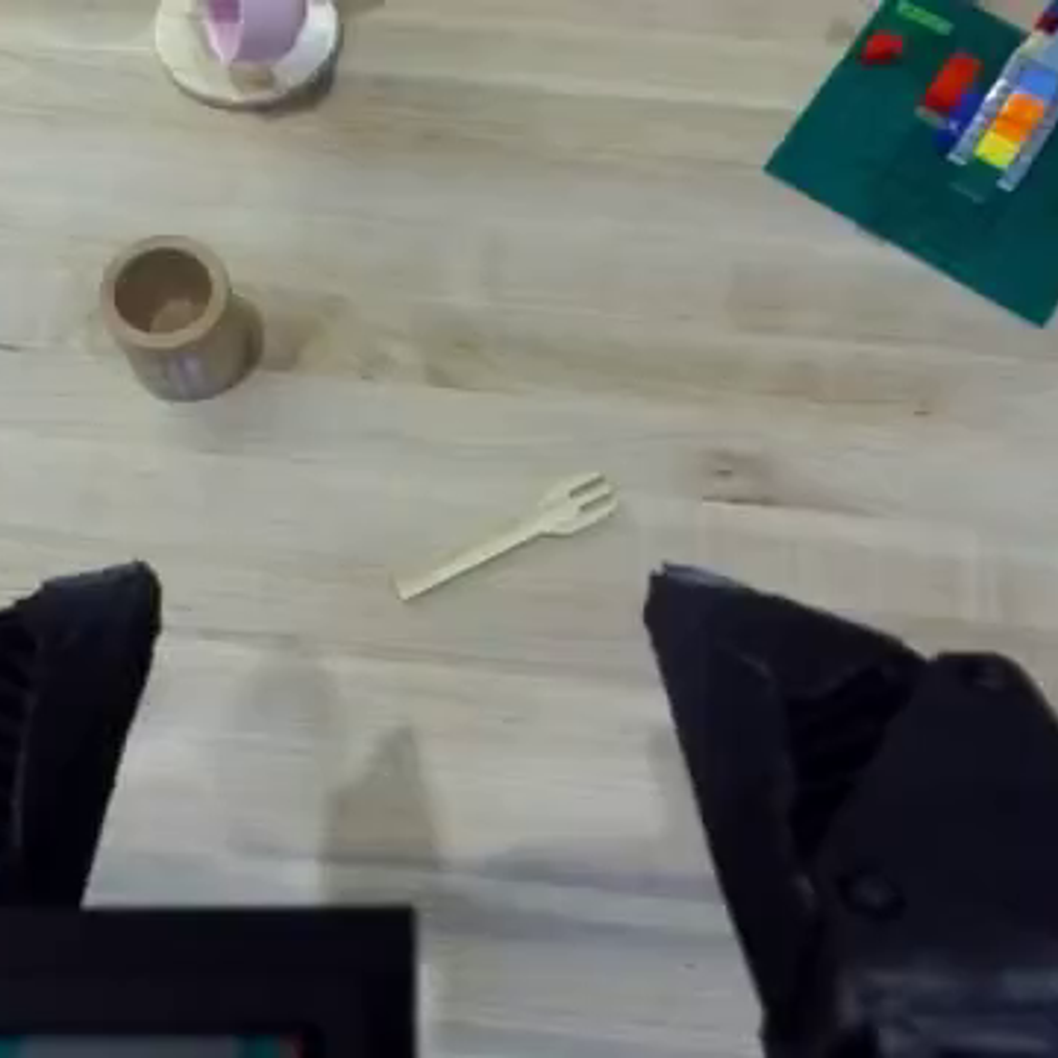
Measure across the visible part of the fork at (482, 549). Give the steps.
Physical size ≈ 11.3 cm
Edges: (397, 593), (612, 485)
Size in pixels = √((612 − 397)² + (593 − 485)²) = 241 px
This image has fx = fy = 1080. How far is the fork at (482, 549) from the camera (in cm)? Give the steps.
Depth = focal length × physical size ÷ size in pixels = 1080 × 11.3 ÷ 241 = 50.6 cm
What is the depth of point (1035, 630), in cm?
48.7
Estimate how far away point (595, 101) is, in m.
0.578
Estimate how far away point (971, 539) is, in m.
0.500
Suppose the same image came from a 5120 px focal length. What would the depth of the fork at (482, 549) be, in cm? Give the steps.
Depth = focal length × physical size ÷ size in pixels = 5120 × 11.3 ÷ 241 = 240.1 cm
